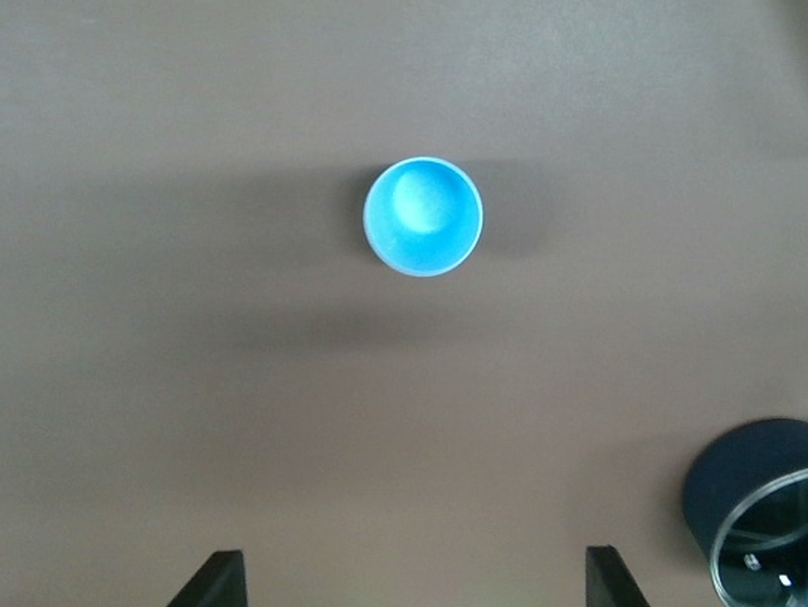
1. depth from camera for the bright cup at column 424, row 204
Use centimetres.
Approx. 43.5 cm.
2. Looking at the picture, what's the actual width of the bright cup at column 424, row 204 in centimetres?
Approx. 8.3 cm.
